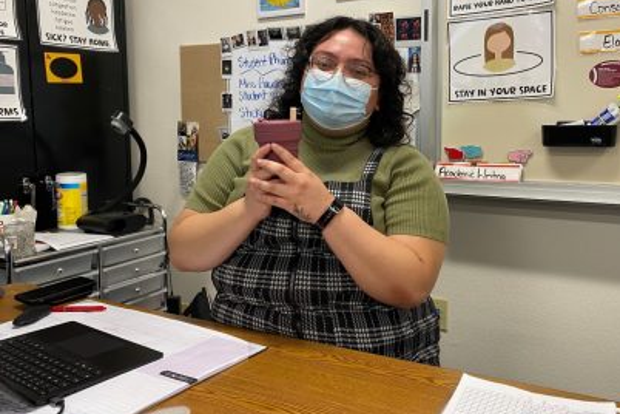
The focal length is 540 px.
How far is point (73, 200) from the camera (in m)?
2.02
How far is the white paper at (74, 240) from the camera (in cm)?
184.8
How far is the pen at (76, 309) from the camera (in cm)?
112.8
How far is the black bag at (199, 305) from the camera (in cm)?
146.6
